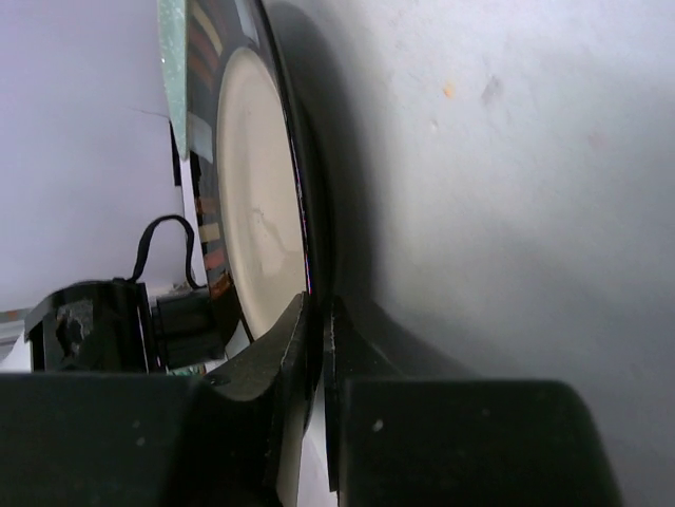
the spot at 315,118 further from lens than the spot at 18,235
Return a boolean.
false

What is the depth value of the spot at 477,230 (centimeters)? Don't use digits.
nine centimetres

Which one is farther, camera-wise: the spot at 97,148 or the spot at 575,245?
the spot at 97,148

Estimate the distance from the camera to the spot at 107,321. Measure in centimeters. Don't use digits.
twenty-nine centimetres

